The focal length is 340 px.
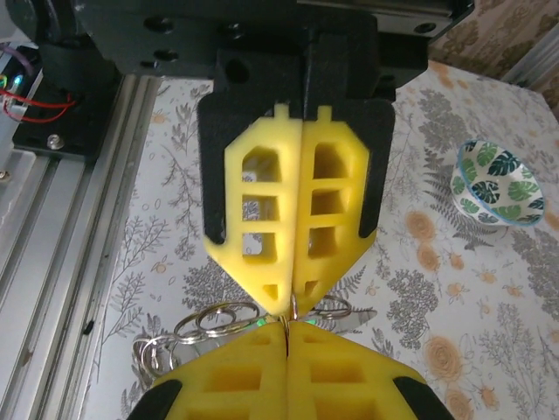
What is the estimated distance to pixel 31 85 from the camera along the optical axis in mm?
344

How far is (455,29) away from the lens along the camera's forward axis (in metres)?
0.651

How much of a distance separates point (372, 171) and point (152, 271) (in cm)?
24.6

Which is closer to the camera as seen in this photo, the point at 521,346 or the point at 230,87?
the point at 230,87

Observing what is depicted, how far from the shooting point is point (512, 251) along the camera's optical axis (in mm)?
431

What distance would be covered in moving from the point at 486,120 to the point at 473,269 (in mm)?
308

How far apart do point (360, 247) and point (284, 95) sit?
4.9 centimetres

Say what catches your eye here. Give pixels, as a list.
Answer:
- keyring (214,319)

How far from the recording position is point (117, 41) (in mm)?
82

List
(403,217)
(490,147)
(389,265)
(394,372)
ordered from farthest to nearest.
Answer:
1. (490,147)
2. (403,217)
3. (389,265)
4. (394,372)

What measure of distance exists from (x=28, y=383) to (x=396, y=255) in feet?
1.113

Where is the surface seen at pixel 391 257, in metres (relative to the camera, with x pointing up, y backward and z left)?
(-0.052, -0.370, -0.119)

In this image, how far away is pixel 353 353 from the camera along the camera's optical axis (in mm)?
72

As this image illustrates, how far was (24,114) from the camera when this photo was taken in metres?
0.317

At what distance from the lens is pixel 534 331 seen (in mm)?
378

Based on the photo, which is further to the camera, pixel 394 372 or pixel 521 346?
pixel 521 346

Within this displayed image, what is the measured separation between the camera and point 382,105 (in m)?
0.089

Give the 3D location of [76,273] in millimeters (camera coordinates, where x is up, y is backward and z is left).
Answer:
(-51, -273, 166)
